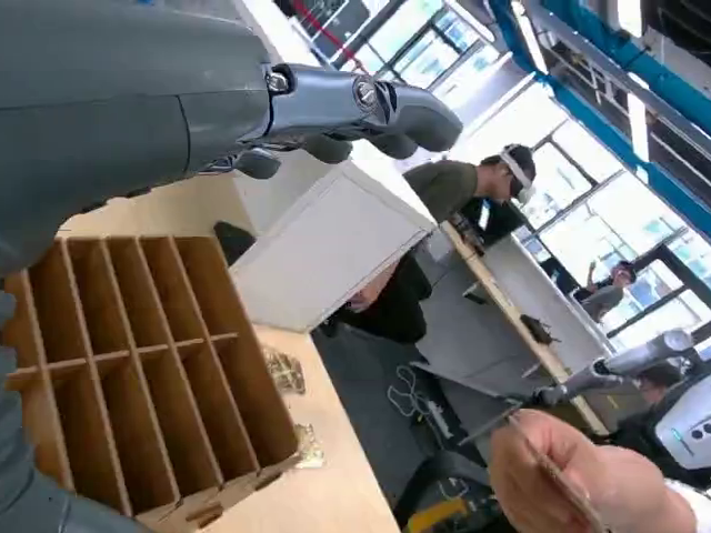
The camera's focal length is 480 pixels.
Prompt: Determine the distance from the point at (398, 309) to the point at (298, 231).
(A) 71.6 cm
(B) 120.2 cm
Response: B

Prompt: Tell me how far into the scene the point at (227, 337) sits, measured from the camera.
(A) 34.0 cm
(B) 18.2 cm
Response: A

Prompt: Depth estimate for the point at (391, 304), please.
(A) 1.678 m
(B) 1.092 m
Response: A

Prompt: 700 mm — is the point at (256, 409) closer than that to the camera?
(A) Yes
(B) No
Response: A

